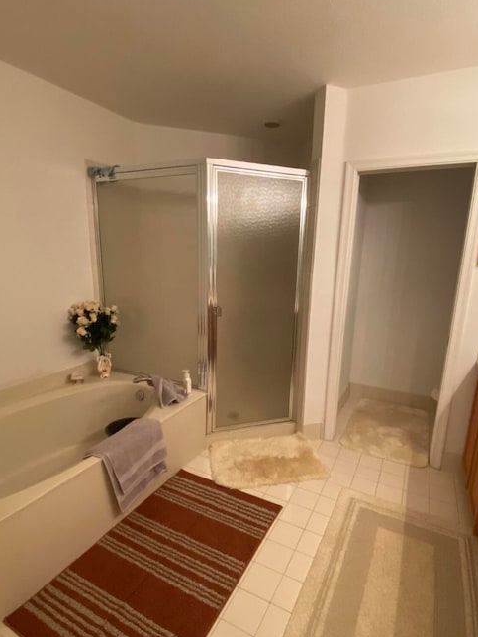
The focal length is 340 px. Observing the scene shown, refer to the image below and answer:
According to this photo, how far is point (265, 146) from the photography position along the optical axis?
3.26 meters

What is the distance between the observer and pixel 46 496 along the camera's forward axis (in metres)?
1.41

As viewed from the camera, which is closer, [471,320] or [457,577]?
[457,577]

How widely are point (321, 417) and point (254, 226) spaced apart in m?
1.51

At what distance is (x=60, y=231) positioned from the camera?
2.42 meters

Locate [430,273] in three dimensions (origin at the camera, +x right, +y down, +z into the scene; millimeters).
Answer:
(1652, -377, 2865)

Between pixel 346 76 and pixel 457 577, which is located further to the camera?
pixel 346 76

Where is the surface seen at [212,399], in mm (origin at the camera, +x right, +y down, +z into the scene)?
(-187, 592, 2418)

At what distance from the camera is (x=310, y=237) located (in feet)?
7.73

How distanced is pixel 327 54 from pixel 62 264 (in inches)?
81.5

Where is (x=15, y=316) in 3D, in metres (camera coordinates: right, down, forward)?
(-1.41, -0.01, 2.20)

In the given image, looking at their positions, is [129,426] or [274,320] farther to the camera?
[274,320]

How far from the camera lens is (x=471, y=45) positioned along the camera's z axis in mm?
1637

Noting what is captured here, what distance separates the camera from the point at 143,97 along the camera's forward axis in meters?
2.40

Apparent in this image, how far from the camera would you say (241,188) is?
7.55 ft

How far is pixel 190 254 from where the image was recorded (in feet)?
7.82

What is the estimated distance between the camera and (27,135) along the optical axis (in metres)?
2.17

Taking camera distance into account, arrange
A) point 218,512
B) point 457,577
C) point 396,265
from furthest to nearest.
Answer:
1. point 396,265
2. point 218,512
3. point 457,577

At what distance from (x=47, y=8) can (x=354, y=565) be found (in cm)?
283

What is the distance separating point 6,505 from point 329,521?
1.51 m

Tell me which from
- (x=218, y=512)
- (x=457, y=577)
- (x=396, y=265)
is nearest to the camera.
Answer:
(x=457, y=577)

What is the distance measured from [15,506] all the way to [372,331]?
9.55ft

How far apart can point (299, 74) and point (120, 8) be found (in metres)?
0.98
